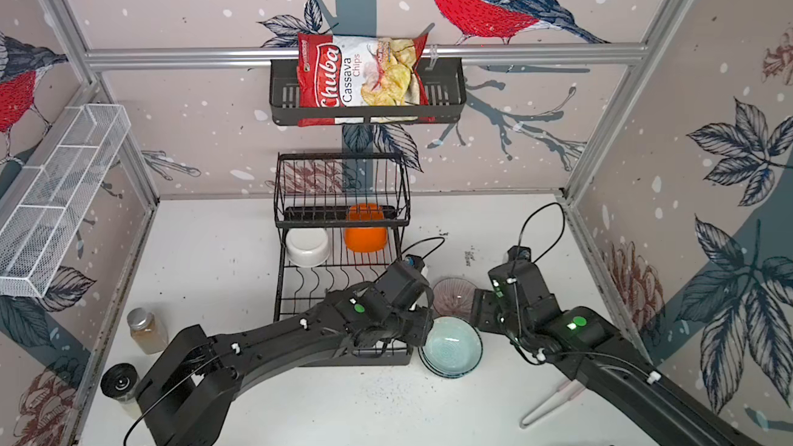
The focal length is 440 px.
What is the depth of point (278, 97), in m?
0.953
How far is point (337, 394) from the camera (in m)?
0.878
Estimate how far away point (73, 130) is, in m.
0.868
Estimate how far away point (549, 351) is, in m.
0.547
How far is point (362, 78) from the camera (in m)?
0.883
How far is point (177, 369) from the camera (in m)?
0.469
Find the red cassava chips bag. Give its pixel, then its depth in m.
(343, 80), 0.884 m
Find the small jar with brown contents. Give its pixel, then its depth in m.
(147, 331), 0.878 m
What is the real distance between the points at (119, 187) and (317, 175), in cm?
51.1
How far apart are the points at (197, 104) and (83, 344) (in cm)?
60.4
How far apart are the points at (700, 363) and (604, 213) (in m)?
0.416
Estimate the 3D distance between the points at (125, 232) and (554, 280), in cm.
109.5
